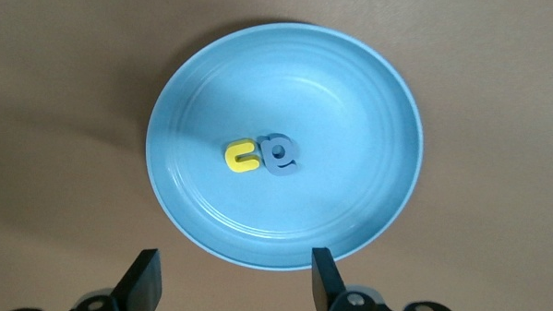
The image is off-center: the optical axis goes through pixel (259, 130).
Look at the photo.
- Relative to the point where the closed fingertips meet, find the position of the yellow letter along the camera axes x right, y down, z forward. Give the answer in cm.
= -0.1, -4.7, 10.4
